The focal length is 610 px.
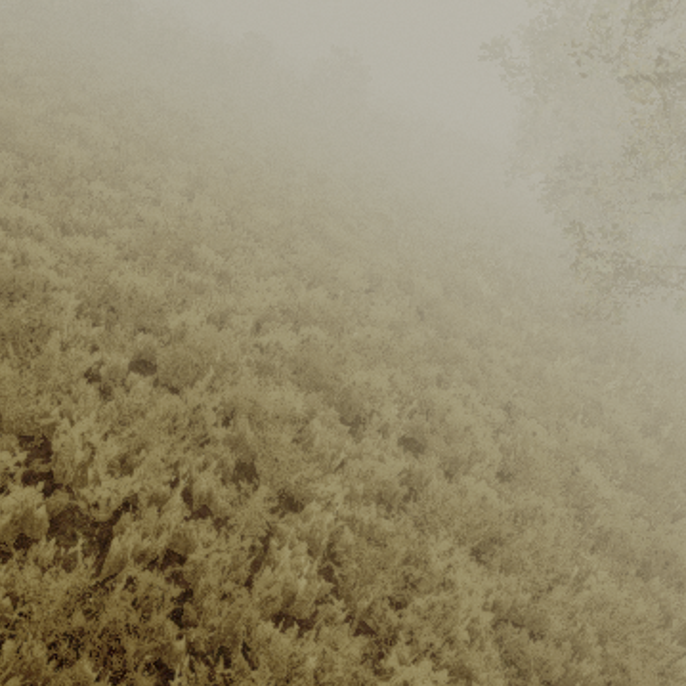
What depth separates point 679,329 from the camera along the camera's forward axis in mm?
17963

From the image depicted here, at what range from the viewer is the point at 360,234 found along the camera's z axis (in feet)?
41.7

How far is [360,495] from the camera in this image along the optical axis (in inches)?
242

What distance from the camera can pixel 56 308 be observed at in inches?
260

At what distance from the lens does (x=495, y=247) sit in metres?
16.1

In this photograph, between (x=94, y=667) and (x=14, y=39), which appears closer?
(x=94, y=667)

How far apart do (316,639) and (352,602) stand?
523 mm

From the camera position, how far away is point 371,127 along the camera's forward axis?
27.3 m

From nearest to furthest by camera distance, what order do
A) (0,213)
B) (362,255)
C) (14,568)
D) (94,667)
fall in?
(94,667), (14,568), (0,213), (362,255)

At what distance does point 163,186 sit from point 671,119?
977 cm

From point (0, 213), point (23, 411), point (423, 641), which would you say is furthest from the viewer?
point (0, 213)

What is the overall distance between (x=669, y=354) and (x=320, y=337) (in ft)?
36.2

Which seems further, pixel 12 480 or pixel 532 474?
pixel 532 474

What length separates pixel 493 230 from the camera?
66.1ft

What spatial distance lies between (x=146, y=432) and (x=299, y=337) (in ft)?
10.2

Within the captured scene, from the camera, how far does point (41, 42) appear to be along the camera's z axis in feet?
59.1

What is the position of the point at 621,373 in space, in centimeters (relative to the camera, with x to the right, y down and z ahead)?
(490, 46, 1117)

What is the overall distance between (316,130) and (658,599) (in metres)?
20.4

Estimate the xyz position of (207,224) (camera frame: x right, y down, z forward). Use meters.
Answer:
(-2.32, -2.05, 10.09)

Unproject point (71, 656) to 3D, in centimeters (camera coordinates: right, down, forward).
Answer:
(-166, 187, 390)

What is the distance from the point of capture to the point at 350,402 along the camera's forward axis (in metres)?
7.47

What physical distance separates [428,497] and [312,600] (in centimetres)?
198

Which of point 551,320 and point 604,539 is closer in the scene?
point 604,539
